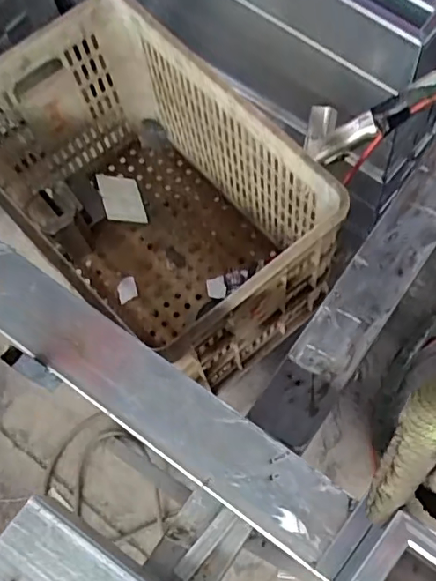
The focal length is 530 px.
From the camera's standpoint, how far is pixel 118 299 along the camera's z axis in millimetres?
984

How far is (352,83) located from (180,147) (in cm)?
33.2

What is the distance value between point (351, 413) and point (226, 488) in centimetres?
80.6

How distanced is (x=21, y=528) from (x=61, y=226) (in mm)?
545

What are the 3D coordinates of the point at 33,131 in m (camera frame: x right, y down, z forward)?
(-0.292, -0.242, 0.981)

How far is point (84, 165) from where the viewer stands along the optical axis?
1.081 metres

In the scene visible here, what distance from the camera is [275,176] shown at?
853 millimetres

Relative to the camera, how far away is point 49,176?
1050 millimetres

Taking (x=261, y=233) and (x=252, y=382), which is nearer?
(x=261, y=233)

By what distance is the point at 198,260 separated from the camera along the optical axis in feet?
3.359

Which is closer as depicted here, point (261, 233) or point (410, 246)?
point (410, 246)

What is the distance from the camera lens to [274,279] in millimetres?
727

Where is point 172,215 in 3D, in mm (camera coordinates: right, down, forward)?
(-80, -130, 1070)

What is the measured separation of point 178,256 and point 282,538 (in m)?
0.652

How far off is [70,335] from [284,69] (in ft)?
2.416

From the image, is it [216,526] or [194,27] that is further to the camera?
[194,27]

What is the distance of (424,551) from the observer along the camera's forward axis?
352 mm

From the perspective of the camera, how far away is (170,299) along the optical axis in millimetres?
1000

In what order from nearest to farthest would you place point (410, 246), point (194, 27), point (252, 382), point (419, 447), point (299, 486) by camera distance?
point (419, 447)
point (299, 486)
point (410, 246)
point (194, 27)
point (252, 382)

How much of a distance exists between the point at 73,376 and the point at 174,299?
1.510ft

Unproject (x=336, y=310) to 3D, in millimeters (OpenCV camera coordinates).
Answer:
(148, 27, 656)

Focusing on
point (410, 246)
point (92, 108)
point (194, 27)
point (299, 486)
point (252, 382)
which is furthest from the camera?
point (252, 382)

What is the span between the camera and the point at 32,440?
1268mm
